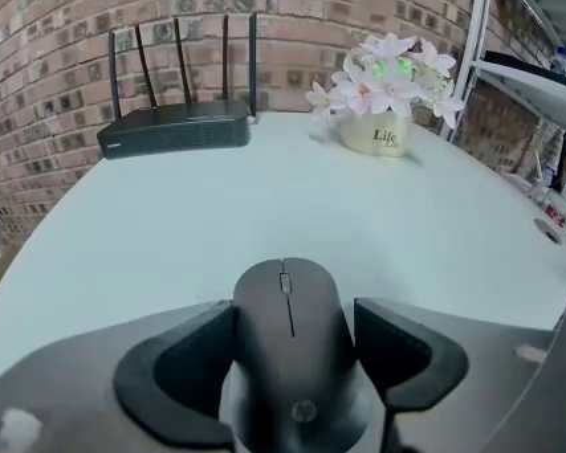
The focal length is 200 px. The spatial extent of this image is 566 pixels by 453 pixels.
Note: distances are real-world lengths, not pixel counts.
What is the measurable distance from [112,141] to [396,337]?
391 millimetres

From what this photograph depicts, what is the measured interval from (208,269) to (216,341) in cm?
6.0

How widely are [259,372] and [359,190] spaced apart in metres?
0.205

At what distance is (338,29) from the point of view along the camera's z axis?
1.114 ft

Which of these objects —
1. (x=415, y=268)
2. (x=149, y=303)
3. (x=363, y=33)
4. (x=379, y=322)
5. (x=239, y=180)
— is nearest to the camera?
(x=379, y=322)

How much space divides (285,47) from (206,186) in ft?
1.363

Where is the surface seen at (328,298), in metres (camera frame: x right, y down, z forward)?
(0.027, 0.044, 0.116)

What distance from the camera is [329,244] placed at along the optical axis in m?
0.165

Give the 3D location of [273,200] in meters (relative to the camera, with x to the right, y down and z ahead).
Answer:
(-0.010, -0.026, 0.203)

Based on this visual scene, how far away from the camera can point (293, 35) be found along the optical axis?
0.345m

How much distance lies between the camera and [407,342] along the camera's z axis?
0.226 feet

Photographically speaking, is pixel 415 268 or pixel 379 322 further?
pixel 415 268

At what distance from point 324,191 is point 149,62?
52.5cm

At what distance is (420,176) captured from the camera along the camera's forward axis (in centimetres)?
25.7

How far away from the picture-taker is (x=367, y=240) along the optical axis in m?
0.169

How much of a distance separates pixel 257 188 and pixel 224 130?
12.6 centimetres

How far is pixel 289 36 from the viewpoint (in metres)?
0.347

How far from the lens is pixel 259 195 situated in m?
0.208

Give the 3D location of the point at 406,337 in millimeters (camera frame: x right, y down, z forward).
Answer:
(50, 47, 70)

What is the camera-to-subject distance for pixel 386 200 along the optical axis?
0.211 meters

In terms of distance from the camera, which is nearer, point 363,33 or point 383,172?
point 383,172

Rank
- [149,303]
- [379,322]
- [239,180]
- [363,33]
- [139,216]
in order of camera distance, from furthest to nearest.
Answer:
1. [363,33]
2. [239,180]
3. [139,216]
4. [149,303]
5. [379,322]
